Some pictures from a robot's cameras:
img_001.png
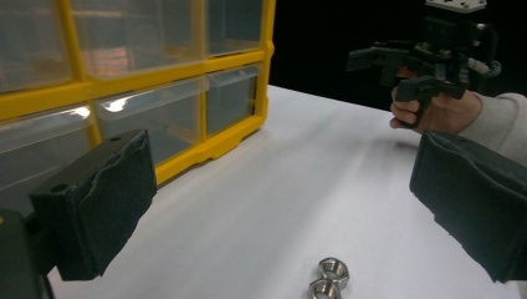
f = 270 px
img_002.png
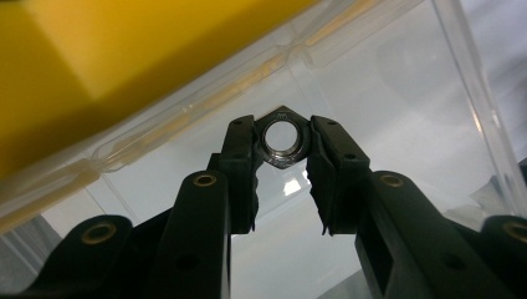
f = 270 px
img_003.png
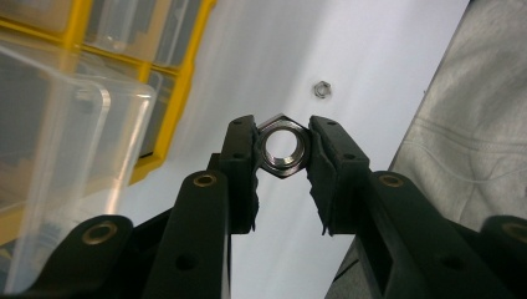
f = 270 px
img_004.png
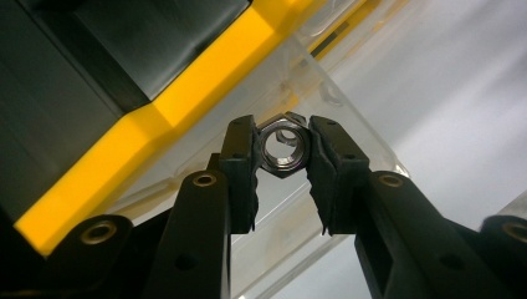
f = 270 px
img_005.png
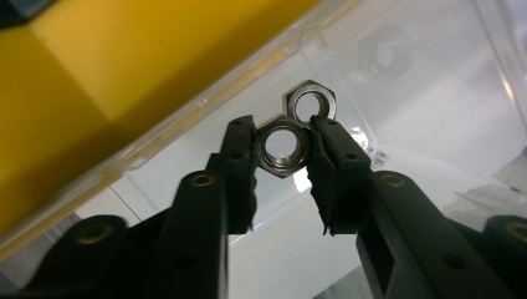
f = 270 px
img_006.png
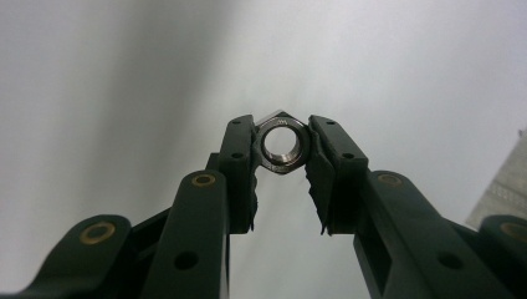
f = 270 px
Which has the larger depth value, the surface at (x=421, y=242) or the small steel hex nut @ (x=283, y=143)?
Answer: The small steel hex nut @ (x=283, y=143).
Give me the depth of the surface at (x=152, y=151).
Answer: 14.3 centimetres.
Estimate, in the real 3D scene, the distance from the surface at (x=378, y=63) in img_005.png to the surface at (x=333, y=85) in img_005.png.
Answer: 6.4 centimetres.
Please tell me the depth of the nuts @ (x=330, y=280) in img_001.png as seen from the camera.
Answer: 19.0 centimetres.
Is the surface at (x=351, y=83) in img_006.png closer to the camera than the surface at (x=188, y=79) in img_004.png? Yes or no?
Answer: No.
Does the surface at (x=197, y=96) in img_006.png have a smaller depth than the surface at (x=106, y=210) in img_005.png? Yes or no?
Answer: Yes.
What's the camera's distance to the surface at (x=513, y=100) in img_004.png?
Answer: 37.6 centimetres.
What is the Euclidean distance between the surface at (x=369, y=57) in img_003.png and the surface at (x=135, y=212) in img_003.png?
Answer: 42.3 centimetres.
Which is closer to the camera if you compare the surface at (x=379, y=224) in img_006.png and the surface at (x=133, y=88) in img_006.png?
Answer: The surface at (x=379, y=224) in img_006.png.
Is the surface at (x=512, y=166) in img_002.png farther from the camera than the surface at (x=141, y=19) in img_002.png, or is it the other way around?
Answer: The surface at (x=512, y=166) in img_002.png.
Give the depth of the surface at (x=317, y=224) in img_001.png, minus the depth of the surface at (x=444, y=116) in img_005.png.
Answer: -10.6 centimetres.
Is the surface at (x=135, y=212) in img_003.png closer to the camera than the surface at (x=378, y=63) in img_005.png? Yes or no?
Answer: No.
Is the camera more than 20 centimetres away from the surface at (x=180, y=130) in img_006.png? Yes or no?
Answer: No.
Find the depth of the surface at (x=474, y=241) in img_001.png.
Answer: 6.7 centimetres.
